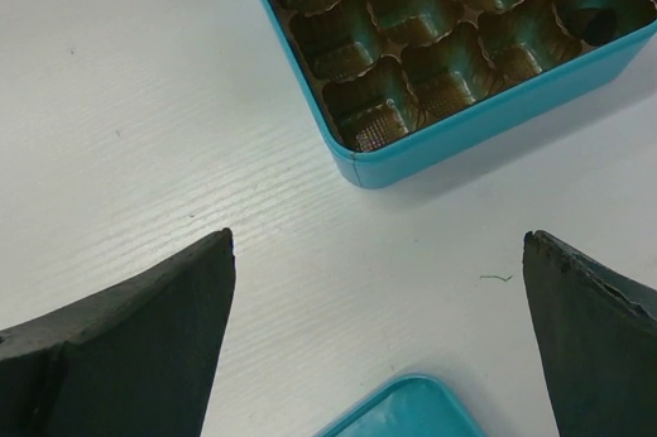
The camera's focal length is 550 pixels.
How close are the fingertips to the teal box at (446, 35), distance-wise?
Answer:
165 millimeters
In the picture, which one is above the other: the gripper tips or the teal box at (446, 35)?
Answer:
the teal box at (446, 35)
